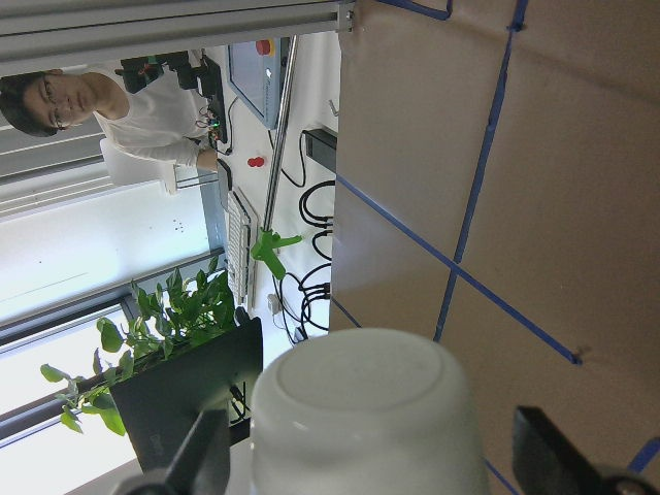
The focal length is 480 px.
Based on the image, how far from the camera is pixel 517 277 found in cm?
47.1

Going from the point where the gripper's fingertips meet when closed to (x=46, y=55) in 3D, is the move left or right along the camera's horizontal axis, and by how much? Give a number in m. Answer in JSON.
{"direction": "left", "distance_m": 0.246}

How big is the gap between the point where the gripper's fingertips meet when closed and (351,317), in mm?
646

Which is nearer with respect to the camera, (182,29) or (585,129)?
(585,129)

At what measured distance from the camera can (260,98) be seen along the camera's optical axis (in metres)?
0.924

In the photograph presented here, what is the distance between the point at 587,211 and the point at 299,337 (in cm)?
92.6

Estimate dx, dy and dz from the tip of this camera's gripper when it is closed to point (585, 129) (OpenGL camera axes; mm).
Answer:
(182, 148, -206)

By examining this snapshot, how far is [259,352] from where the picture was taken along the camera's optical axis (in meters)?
1.088

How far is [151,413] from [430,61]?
2.852 feet

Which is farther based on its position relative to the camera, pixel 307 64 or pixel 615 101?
pixel 307 64

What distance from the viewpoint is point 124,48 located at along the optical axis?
419 millimetres

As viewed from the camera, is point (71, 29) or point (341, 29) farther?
point (341, 29)

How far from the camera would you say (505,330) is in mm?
508

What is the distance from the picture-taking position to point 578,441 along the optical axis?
0.474 meters

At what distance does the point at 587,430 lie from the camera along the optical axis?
46.0cm

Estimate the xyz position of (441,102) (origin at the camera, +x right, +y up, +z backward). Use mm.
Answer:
(109, 145, -478)

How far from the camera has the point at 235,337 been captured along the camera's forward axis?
1009mm

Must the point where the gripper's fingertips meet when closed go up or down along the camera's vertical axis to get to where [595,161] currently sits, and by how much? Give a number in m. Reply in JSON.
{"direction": "up", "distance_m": 0.124}

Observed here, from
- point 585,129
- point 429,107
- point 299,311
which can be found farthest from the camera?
point 299,311

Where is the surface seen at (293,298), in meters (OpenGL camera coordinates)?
(-0.096, -0.126, -1.188)

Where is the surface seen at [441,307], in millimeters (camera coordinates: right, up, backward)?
(134, -74, -587)

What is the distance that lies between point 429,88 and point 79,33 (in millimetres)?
322

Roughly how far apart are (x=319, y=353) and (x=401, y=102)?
441 millimetres

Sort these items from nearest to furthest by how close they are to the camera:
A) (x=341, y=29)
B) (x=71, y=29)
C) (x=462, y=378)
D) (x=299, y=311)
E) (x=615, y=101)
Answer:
(x=462, y=378), (x=615, y=101), (x=71, y=29), (x=341, y=29), (x=299, y=311)

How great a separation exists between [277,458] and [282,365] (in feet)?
0.084

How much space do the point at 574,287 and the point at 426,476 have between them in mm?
363

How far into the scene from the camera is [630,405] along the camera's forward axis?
1.347 feet
